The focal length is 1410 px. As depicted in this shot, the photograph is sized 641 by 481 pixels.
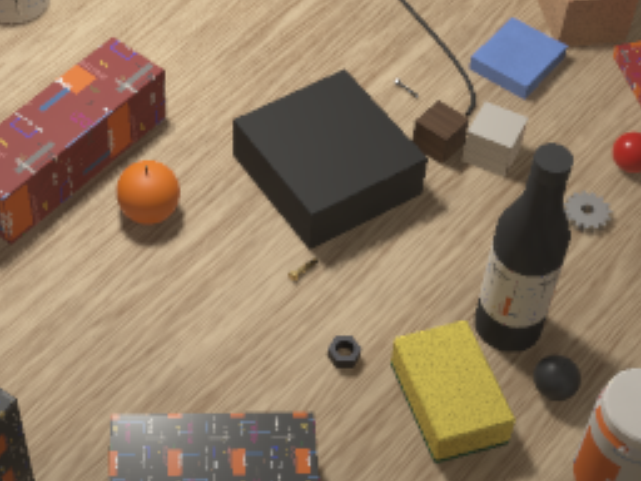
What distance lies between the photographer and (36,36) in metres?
1.483

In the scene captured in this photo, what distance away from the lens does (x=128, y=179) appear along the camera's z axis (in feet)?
4.279

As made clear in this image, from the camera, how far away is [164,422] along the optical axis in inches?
45.06

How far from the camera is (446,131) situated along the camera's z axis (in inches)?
54.33

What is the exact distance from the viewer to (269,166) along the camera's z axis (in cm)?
132.5
